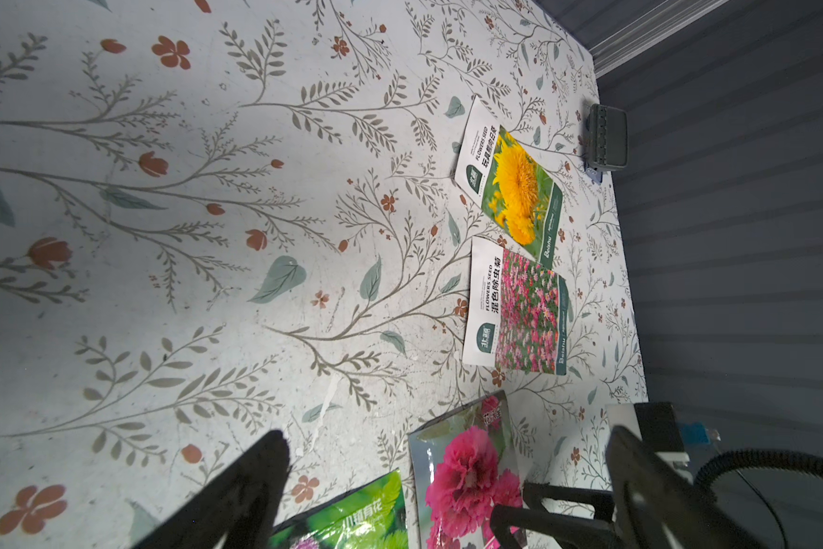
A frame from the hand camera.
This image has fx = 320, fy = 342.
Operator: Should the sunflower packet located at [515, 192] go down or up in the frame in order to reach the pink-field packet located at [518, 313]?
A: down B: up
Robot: A
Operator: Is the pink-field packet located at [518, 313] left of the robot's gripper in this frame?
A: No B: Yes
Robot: A
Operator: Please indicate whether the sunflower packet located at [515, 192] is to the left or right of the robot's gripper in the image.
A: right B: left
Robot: A
